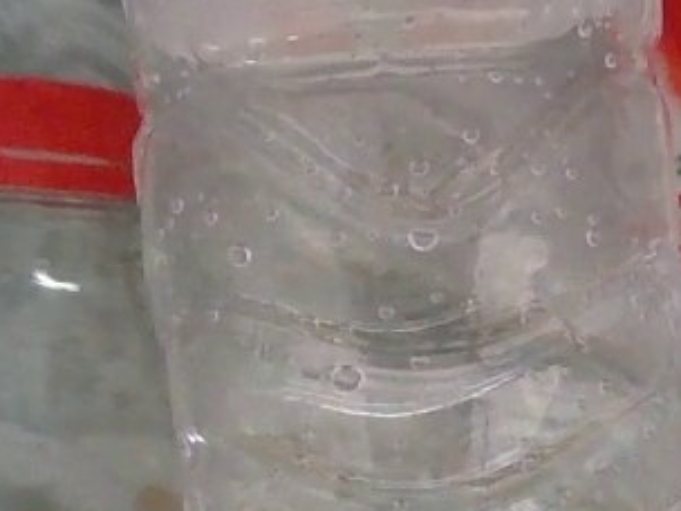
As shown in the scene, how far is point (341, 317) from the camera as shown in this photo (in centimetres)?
8.5

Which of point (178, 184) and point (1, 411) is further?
point (1, 411)

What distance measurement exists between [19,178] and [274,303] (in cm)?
11.6

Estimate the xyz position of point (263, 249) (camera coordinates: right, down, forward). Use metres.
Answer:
(-0.007, -0.001, 0.087)

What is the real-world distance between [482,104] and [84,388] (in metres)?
0.13

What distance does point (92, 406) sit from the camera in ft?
0.61

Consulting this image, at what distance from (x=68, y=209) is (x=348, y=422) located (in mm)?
118

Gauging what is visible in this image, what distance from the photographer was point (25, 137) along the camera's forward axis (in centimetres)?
18.5

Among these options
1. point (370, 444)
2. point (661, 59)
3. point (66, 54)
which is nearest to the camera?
point (370, 444)

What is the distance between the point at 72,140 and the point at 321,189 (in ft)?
0.37

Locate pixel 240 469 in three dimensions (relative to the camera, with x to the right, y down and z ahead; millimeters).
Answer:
(-10, 21, 88)

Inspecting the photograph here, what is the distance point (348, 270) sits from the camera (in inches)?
3.35

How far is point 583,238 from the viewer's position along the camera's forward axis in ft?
0.28

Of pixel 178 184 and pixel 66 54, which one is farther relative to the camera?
pixel 66 54

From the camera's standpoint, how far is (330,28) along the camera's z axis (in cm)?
8.3

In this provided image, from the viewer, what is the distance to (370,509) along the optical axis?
0.273 feet

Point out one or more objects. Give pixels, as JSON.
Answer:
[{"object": "clear plastic bottle", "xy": [413, 305]}]

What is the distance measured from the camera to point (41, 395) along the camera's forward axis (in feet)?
0.61
